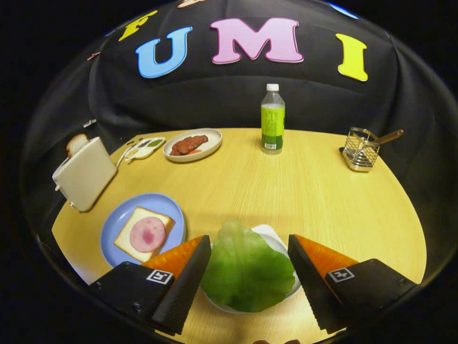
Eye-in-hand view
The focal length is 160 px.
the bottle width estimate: 5.8 centimeters.
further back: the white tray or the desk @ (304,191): The desk.
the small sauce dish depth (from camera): 49.9 centimeters.
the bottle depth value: 35.5 centimeters.
